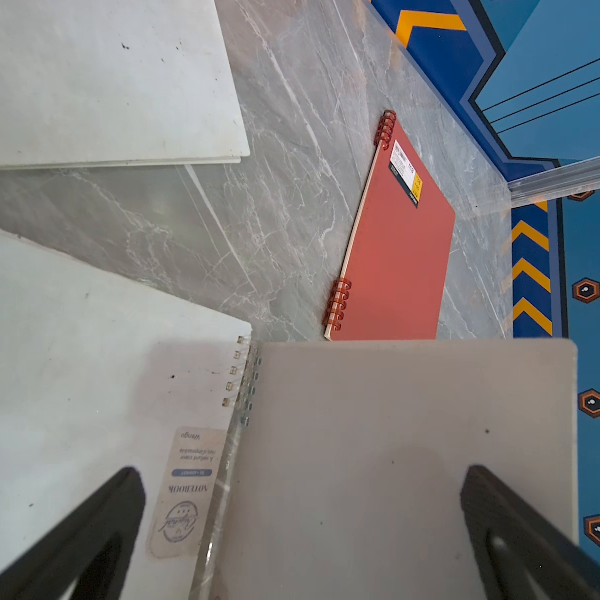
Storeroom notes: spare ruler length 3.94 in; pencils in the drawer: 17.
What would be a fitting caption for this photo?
Spiral-bound notebooks lie on a grey, veined surface in front of a gripper.
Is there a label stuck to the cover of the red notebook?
Yes, the red notebook has a label on its cover.
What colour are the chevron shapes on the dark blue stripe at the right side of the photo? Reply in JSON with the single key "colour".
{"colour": "orange"}
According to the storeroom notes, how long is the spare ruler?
The spare ruler is 3.94 in long.
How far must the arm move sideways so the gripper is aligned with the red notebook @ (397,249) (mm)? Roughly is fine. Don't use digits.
Right one hundred three millimetres.
